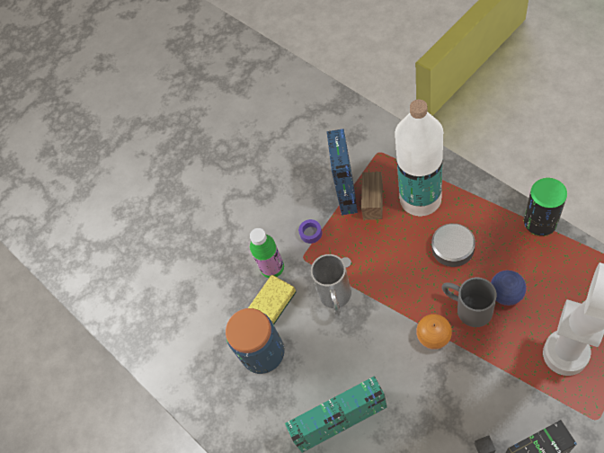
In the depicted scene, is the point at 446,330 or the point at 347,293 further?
the point at 347,293

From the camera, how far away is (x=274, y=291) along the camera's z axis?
1.396 m

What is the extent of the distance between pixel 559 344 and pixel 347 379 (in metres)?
0.388

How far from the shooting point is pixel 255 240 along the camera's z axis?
1.320m

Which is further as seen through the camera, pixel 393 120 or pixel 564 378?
pixel 393 120

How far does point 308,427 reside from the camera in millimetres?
1184

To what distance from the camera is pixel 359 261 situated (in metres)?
1.424

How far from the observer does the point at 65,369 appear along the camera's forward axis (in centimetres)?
227.8

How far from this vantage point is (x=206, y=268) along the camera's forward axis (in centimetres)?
147.4

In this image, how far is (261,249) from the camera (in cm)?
133.9

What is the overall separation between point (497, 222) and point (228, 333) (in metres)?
0.592

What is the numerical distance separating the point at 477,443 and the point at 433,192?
483 mm

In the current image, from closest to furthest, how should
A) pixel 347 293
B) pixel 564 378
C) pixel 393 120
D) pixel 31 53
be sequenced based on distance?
1. pixel 564 378
2. pixel 347 293
3. pixel 393 120
4. pixel 31 53

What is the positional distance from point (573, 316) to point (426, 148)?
1.292 ft

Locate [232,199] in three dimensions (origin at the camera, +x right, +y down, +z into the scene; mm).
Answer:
(-155, -59, 1547)

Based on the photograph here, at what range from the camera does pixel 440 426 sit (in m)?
1.241

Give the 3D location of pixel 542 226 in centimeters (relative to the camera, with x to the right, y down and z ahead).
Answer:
(46.9, -0.1, 134.6)
